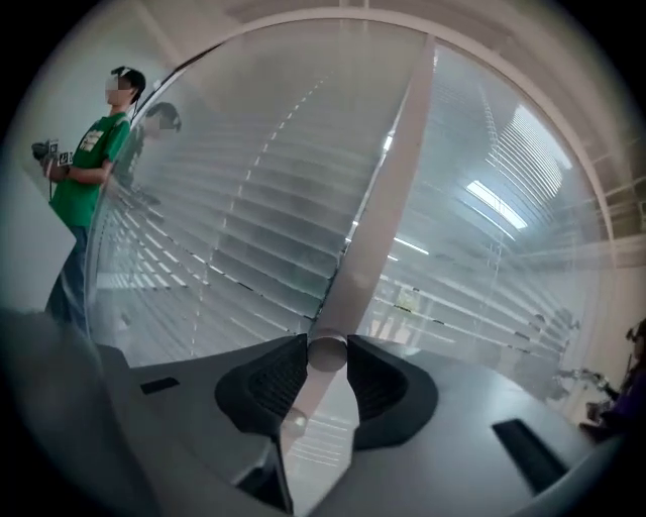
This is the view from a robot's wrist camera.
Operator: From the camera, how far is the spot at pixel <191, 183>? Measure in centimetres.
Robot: 18.5 cm from the camera.
